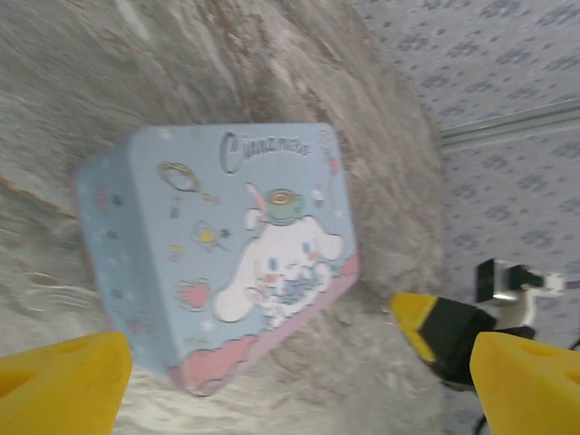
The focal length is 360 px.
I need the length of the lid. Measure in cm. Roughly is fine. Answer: 18
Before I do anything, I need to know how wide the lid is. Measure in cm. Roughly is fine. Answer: 13
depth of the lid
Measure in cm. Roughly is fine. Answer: 18
